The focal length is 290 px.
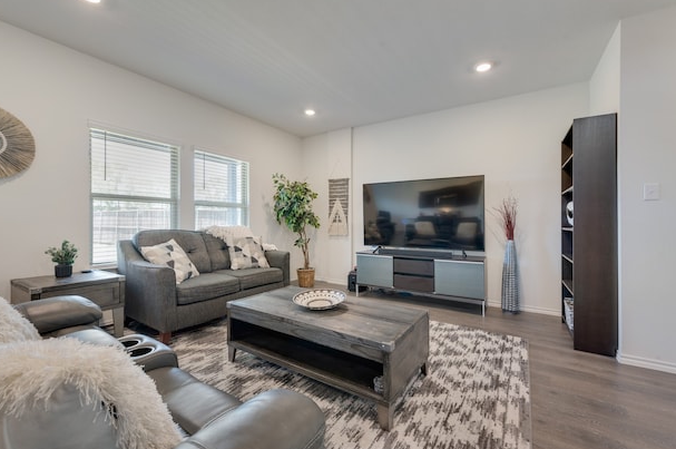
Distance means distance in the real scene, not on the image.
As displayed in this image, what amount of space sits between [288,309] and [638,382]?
2282 millimetres

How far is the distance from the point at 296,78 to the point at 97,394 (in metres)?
3.11

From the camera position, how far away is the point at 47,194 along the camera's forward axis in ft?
8.19

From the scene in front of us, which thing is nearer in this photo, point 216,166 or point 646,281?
point 646,281

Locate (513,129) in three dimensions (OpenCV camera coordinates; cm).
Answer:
(206, -111, 341)

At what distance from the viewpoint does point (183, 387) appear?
113 cm

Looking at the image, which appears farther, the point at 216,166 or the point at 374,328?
the point at 216,166

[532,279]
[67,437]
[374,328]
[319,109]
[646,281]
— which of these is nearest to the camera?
[67,437]

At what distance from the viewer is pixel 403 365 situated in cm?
160

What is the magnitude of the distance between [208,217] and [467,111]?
3.58 metres

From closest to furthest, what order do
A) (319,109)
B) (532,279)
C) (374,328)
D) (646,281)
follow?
1. (374,328)
2. (646,281)
3. (532,279)
4. (319,109)

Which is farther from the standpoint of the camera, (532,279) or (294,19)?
(532,279)

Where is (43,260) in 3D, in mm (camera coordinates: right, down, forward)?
(-2448, 295, 2491)

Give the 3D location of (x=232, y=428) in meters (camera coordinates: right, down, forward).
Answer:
(-0.23, 0.45, 0.66)

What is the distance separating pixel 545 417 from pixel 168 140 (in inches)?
157

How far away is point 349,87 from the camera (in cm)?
324

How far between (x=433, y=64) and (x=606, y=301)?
95.1 inches

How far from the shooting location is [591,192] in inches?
86.8

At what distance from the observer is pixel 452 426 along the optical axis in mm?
1492

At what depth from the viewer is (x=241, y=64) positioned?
9.09ft

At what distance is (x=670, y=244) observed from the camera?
1.97 m

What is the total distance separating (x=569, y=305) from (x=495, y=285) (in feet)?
2.96

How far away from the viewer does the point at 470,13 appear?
206 centimetres
